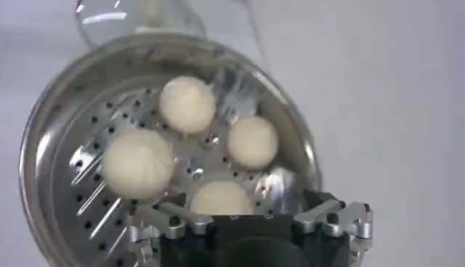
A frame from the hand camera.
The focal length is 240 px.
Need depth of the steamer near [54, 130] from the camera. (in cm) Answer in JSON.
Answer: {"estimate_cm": 23.7}
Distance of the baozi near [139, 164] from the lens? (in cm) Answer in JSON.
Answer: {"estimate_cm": 24.0}
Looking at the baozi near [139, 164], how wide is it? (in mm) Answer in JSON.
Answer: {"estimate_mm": 71}
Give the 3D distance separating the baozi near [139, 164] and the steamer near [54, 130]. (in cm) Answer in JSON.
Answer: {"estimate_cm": 9.0}
